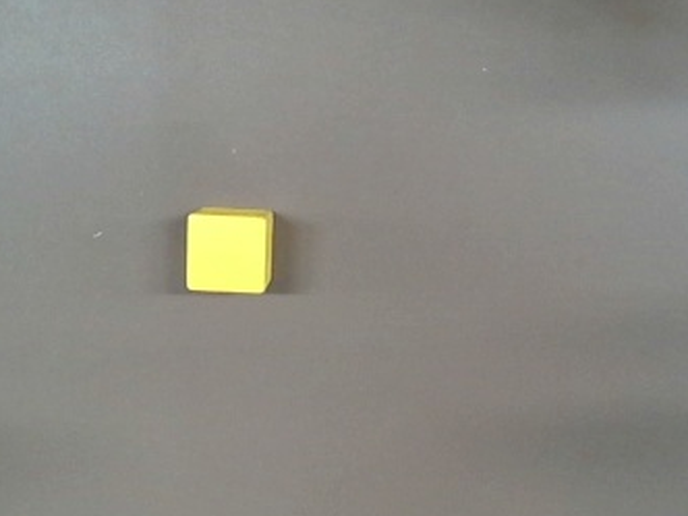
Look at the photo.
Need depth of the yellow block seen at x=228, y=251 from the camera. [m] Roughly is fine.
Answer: Approximately 0.51m.
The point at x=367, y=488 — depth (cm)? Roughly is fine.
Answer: Around 59cm.
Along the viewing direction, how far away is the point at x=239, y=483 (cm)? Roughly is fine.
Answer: Somewhere near 59cm.
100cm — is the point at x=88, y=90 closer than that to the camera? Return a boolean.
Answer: True
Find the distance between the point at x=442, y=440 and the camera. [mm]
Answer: Looks like 580mm.
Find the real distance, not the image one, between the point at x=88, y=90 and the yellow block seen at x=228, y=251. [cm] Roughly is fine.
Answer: Around 15cm, point to point.
